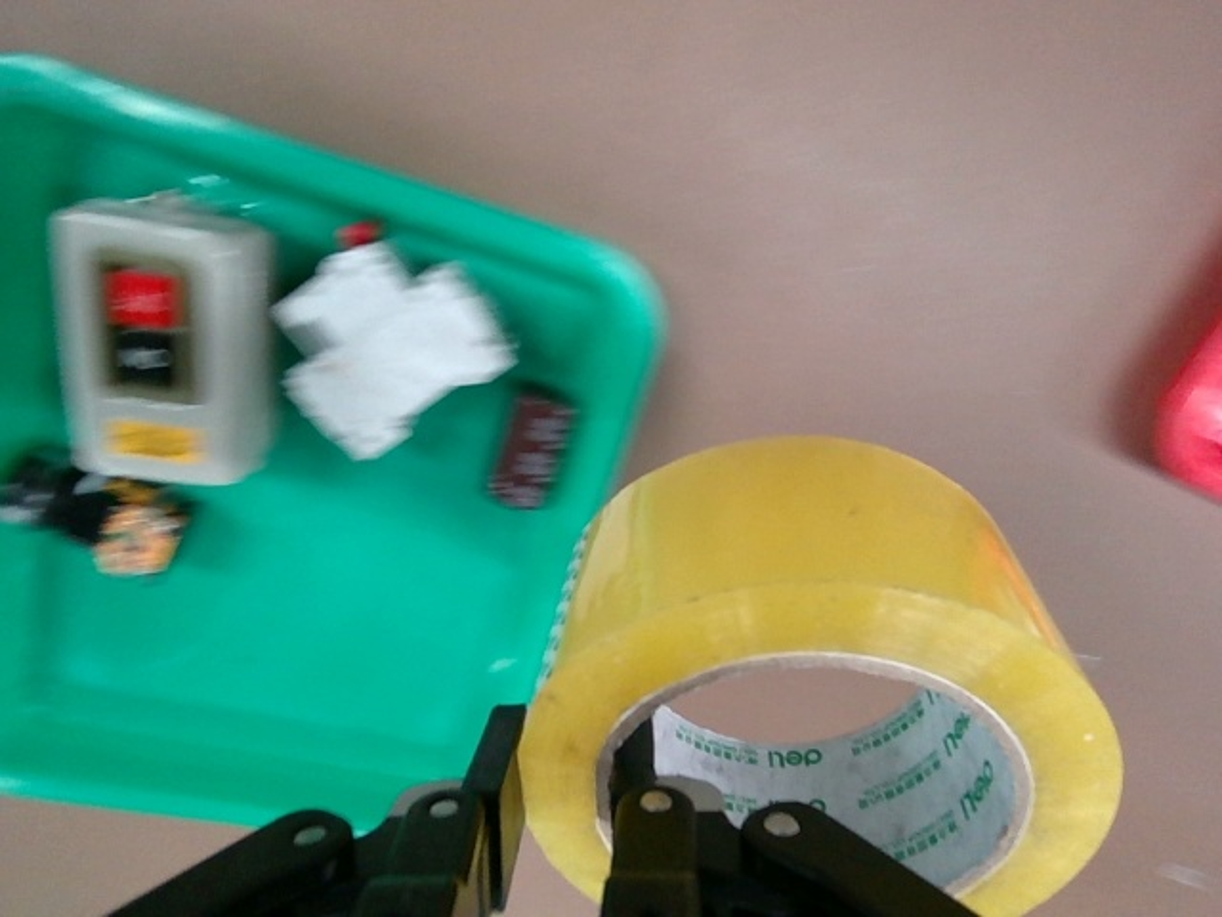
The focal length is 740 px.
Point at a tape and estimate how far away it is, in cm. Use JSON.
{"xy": [766, 553], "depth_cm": 11.7}
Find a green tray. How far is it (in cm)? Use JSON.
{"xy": [340, 619], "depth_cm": 36.9}
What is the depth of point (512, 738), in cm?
14.5
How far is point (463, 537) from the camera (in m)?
0.36
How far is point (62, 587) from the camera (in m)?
0.35
